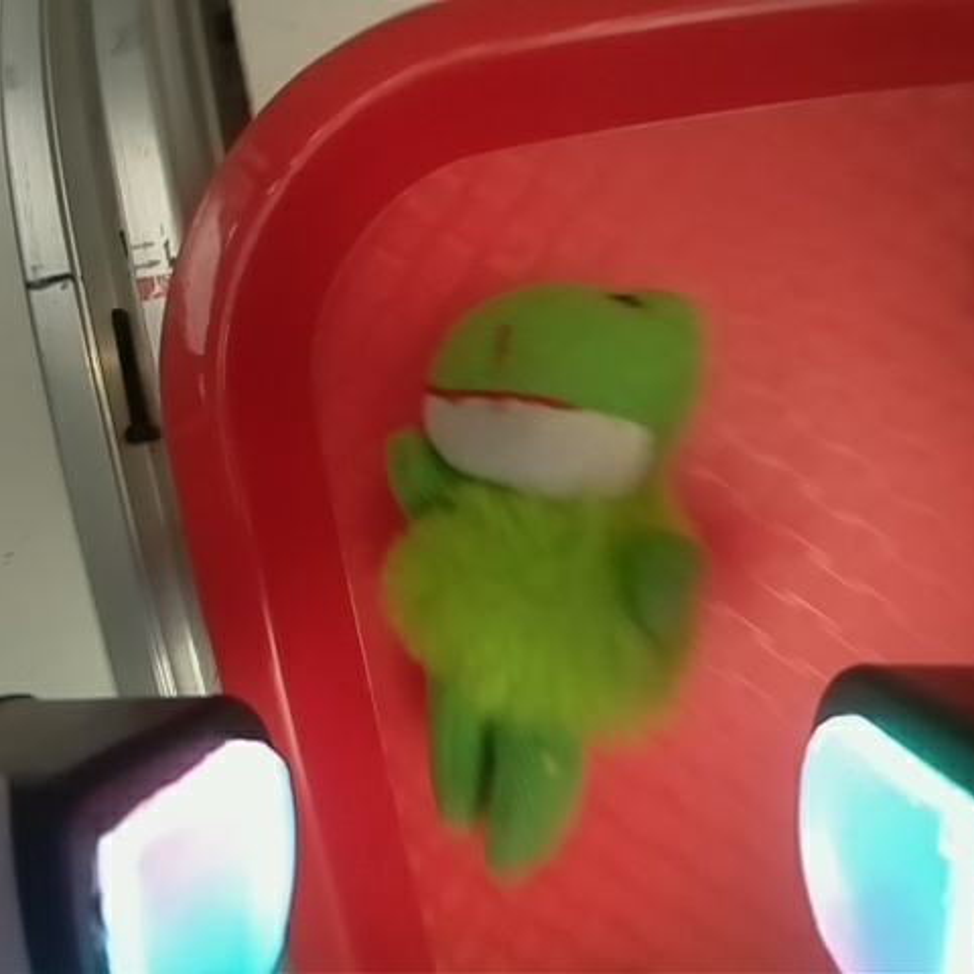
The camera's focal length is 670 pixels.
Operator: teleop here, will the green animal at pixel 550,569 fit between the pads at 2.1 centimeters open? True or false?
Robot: false
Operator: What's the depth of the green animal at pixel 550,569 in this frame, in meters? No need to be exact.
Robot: approx. 0.08 meters
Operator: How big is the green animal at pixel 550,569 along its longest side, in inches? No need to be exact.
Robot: approx. 3 inches
